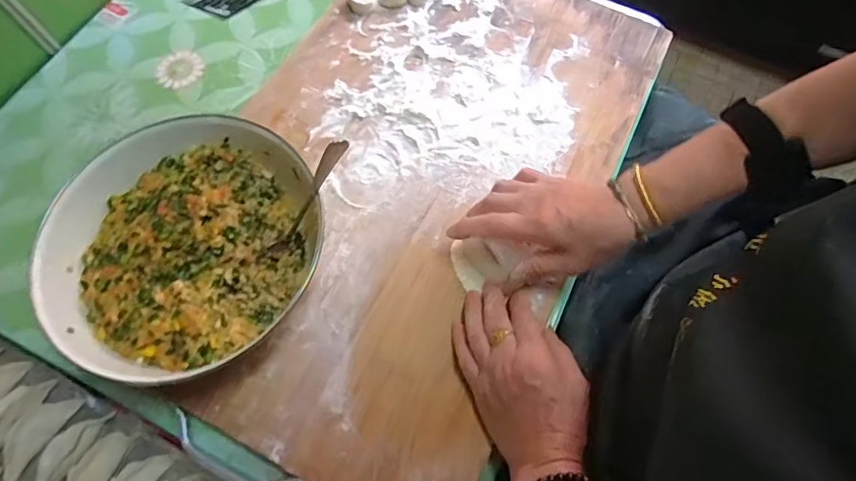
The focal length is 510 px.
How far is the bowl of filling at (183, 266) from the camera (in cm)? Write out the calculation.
Opposite edges: (33, 249), (321, 249)
Actual span ≈ 23.3 cm
Span in pixels = 321 - 33 = 288 px
Distance = focal length · actual span / span in pixels = 510 · 23.3 / 288 = 41.3 cm
